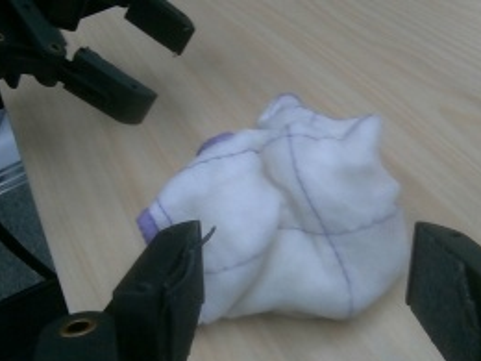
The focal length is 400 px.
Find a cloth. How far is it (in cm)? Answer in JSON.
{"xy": [285, 182], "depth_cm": 16.1}
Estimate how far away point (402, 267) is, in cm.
18.6
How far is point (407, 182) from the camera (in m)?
0.221
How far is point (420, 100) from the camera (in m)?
0.257
